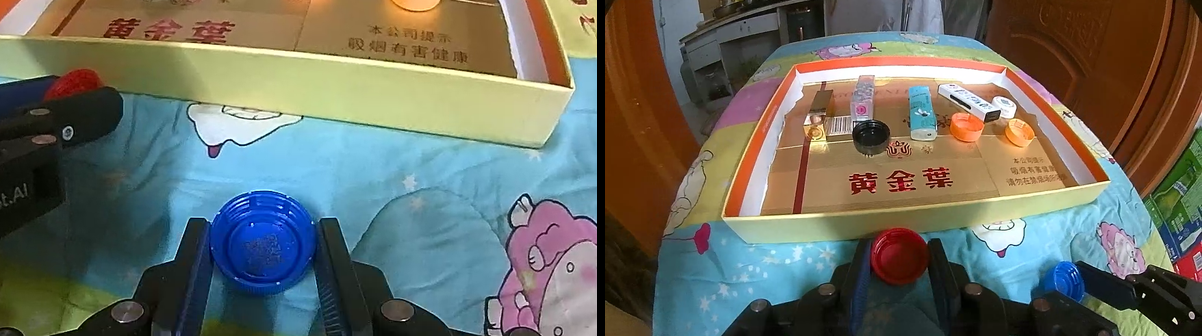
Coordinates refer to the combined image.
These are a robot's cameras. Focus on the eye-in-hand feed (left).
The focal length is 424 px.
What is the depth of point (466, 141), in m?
0.147
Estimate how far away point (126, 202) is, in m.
0.150
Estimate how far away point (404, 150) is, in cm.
14.8
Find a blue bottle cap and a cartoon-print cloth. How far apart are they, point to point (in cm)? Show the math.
Blue bottle cap: at (262, 249), depth ≈ 12.1 cm
Cartoon-print cloth: at (446, 199), depth ≈ 13.4 cm
Gap across the image ≈ 6.3 cm
Depth gap = 13.4 − 12.1 = 1.3 cm
Distance = √(gap across the image² + depth gap²) = √(6.3² + 1.3²) = 6.4 cm
